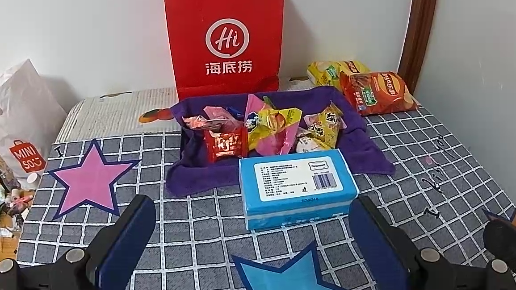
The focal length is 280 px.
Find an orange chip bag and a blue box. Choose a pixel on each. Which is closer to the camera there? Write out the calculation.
Orange chip bag: pixel (372, 93), depth ≈ 57.3 cm
Blue box: pixel (297, 188), depth ≈ 35.3 cm
Compare the depths: 35.3 < 57.3
Closer: blue box
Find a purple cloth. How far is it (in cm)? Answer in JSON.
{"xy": [190, 176], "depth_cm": 40.5}
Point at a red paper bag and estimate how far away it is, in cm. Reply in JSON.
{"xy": [223, 18], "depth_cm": 48.8}
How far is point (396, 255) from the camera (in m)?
0.071
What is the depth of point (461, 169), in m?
0.437
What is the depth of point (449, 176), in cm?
42.4
